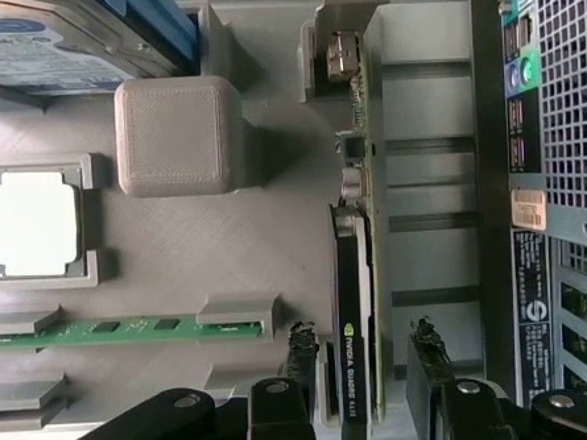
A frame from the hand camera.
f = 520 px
- The gpu near x=354, y=262 and pixel x=453, y=140: which is further from the camera?
- pixel x=453, y=140
- From where the camera stands, is pixel x=414, y=40 or pixel x=366, y=69 closer?
- pixel x=366, y=69
- Looking at this photo, what's the depth of pixel x=570, y=229? I need it in cm.
- 18.8 cm
- More than 20 cm between the camera and pixel x=433, y=406? True or false?
- false
- Would you say pixel x=73, y=133 lies more than 10 cm from where the camera is? True or false?
- true
- Tell me how far into the scene pixel x=317, y=330 sits, measured from the camera. I need it in cm.
- 27.2 cm
- The gpu near x=354, y=262 from pixel x=414, y=40, distance? I need it in cm.
- 13.6 cm
